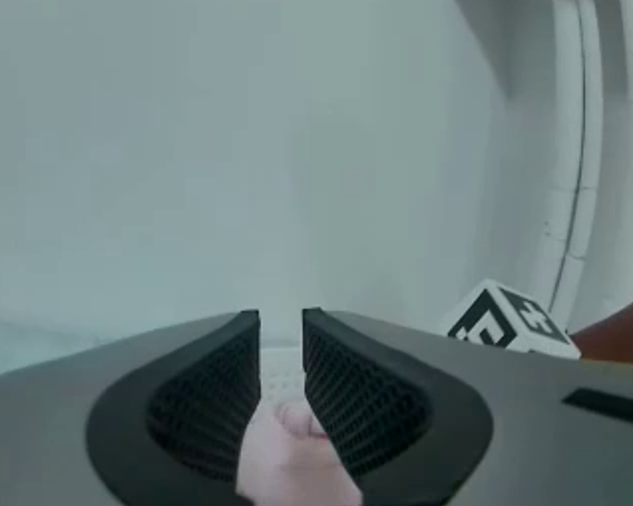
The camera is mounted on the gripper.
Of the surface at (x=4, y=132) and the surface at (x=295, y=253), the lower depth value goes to the surface at (x=4, y=132).
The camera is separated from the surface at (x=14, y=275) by 45.7 cm.
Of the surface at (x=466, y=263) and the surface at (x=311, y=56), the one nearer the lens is the surface at (x=311, y=56).
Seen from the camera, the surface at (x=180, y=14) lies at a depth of 42.7 cm.
